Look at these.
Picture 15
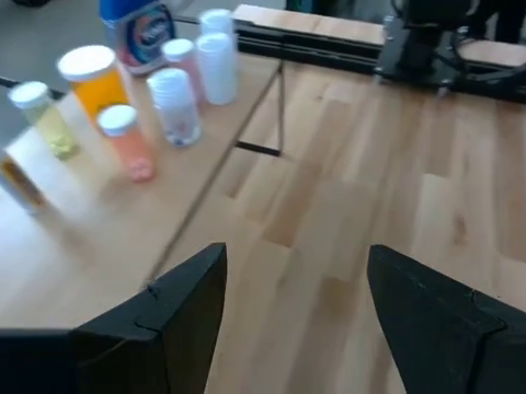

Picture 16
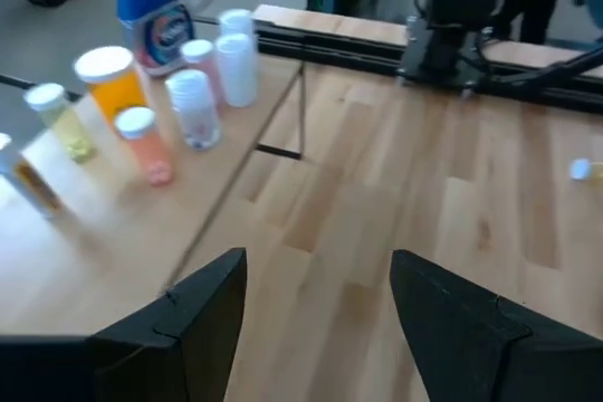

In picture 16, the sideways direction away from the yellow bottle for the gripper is right.
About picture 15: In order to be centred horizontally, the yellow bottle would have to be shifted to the right.
